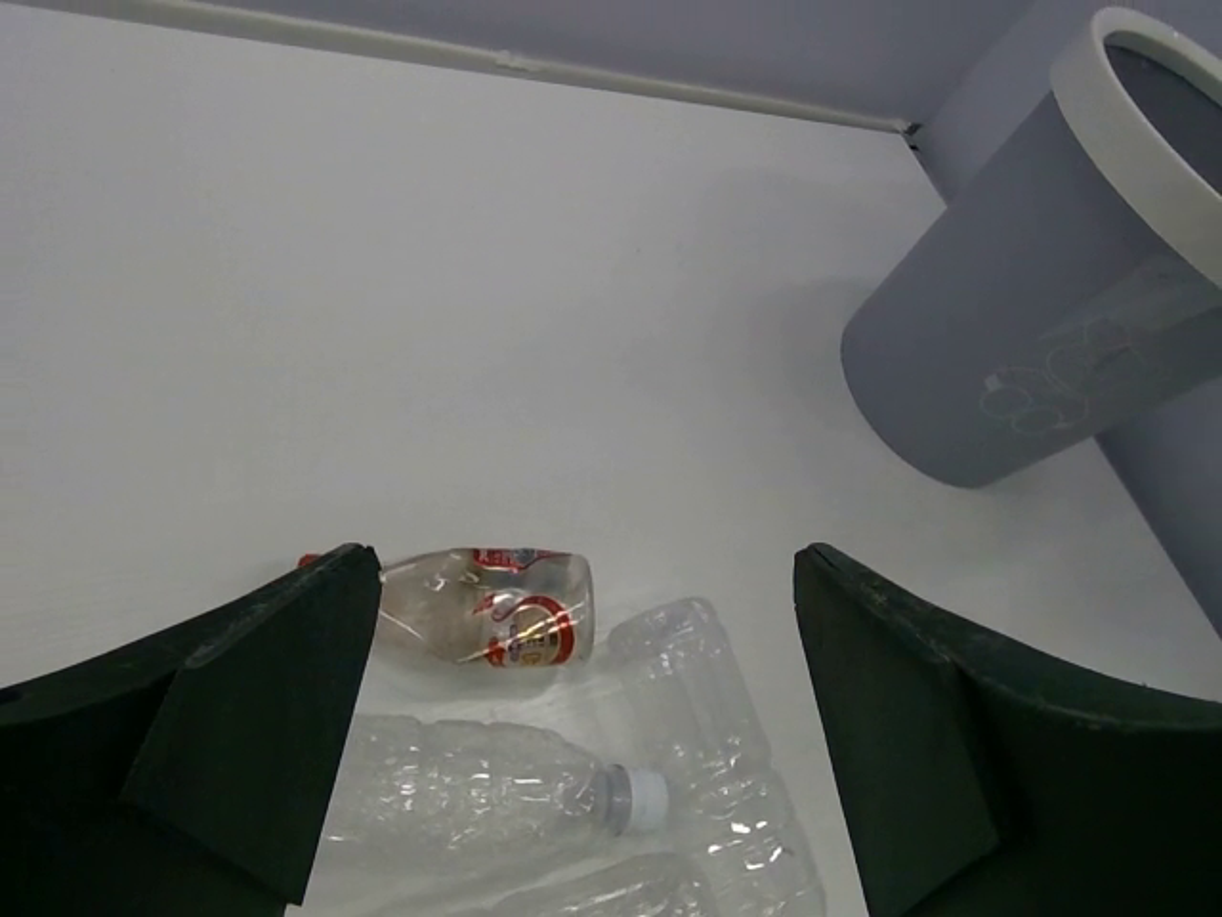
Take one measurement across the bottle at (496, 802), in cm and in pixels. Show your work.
Real size: about 7.1 cm
Edges: (492, 870), (502, 724)
Apparent size = sqrt((502 - 492)^2 + (870 - 724)^2) = 146 px
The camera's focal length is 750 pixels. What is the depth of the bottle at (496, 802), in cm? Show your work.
Distance from the camera = focal length * real size / apparent size = 750 * 7.1 / 146 = 36.5 cm
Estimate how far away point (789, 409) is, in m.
0.579
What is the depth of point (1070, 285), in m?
0.452
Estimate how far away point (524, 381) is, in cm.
49.0
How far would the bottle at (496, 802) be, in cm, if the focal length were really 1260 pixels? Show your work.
Distance from the camera = focal length * real size / apparent size = 1260 * 7.1 / 146 = 61.3 cm
